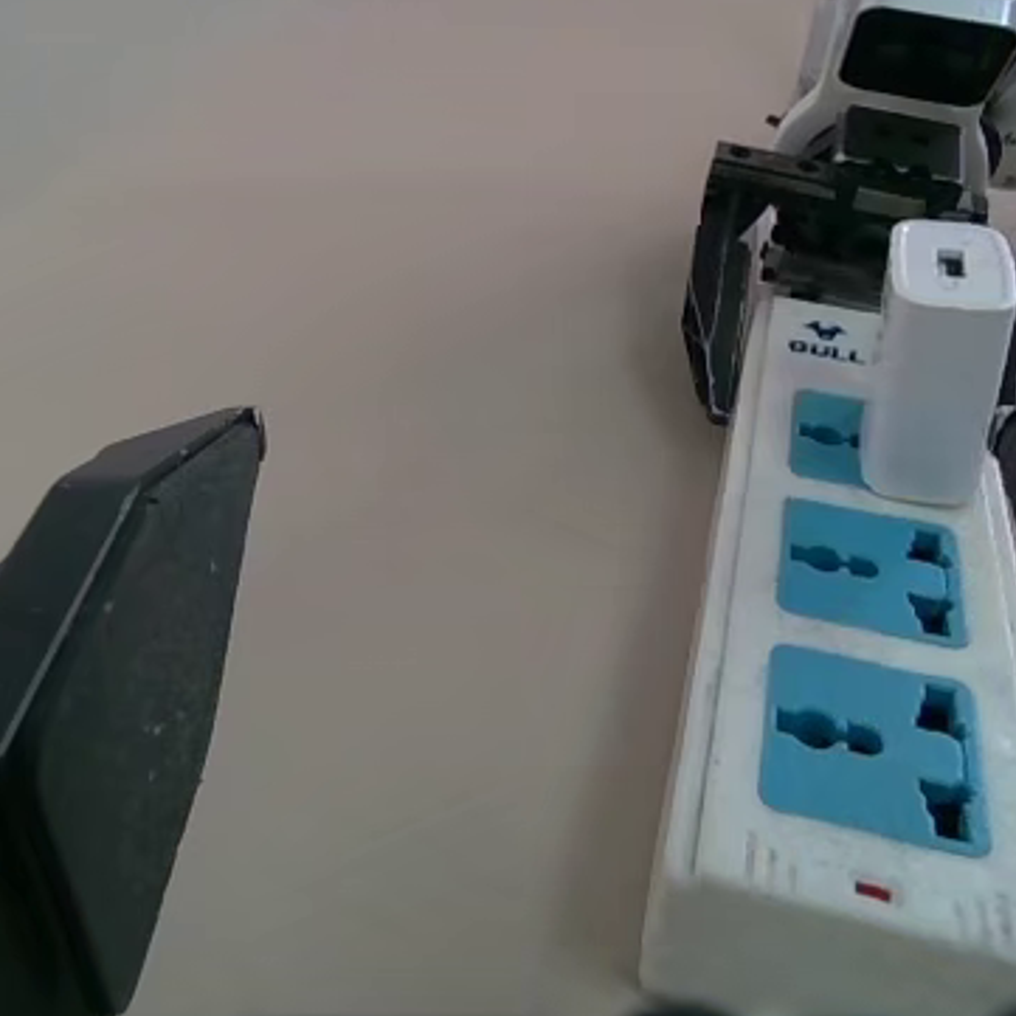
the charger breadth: 0.9 in
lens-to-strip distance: 6.9 in
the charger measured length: 2.3 in
